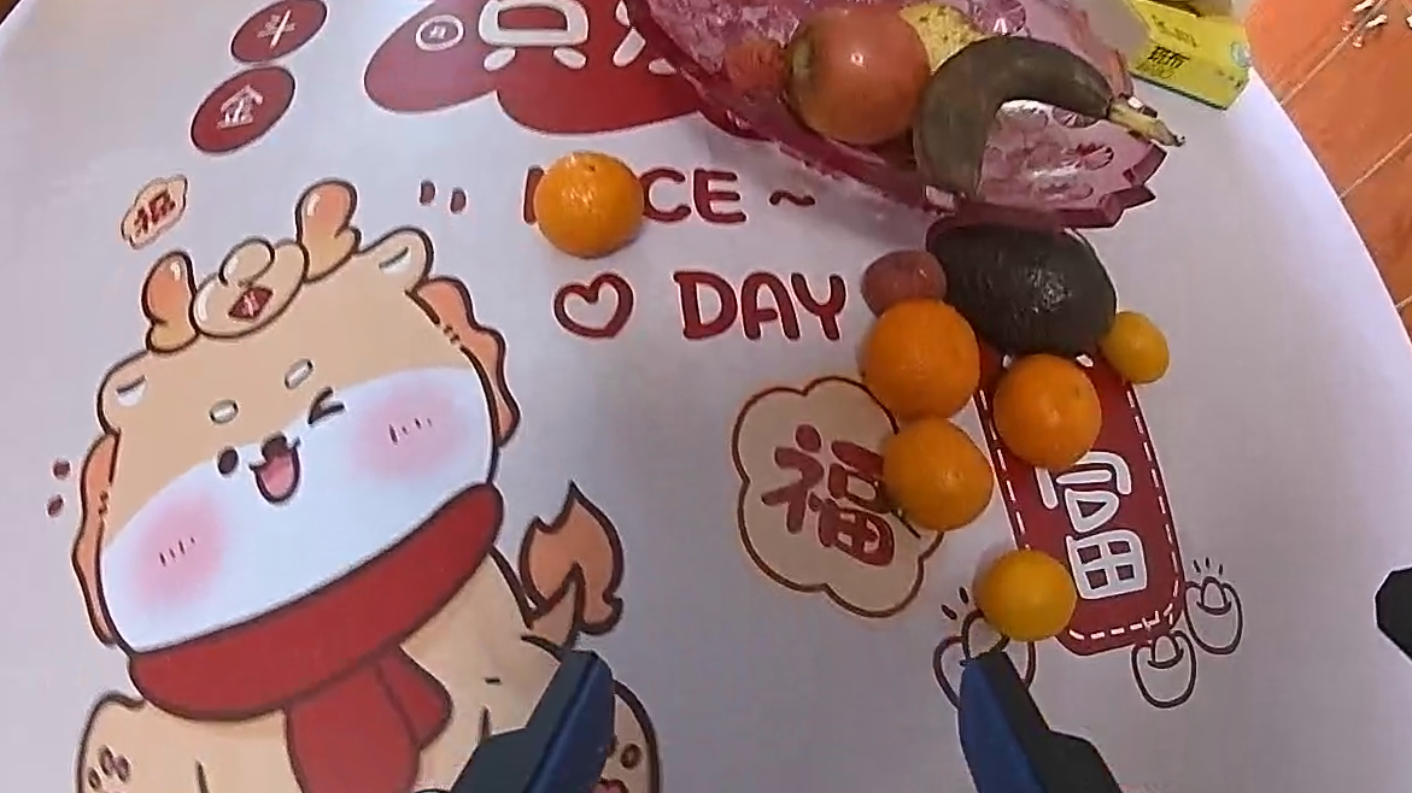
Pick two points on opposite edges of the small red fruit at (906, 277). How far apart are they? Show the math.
Actual span ≈ 3.3 cm
Edge pixels: (860, 289), (941, 269)
Apparent span = √((941 - 860)² + (289 - 269)²) = 83 px
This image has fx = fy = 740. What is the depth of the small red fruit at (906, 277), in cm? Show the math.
Depth = focal length × actual span / apparent span = 740 × 3.3 / 83 = 29.4 cm
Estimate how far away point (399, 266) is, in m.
0.25
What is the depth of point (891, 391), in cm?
26.0
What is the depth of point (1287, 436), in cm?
36.1
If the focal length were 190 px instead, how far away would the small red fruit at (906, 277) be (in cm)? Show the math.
Depth = focal length × actual span / apparent span = 190 × 3.3 / 83 = 7.6 cm
